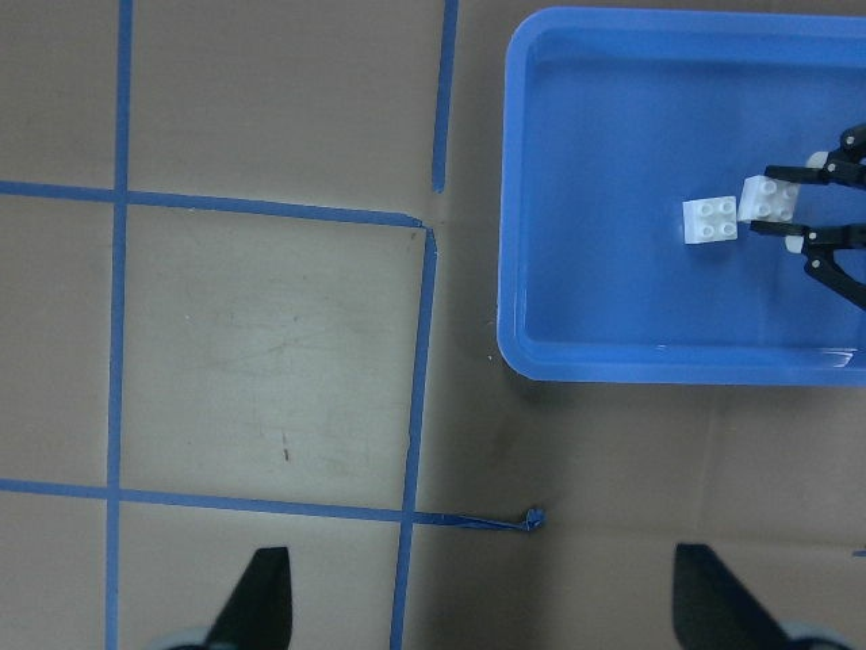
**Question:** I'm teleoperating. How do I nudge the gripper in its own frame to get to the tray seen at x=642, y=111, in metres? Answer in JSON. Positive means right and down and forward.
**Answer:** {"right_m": 0.140, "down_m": -0.183, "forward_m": 0.336}

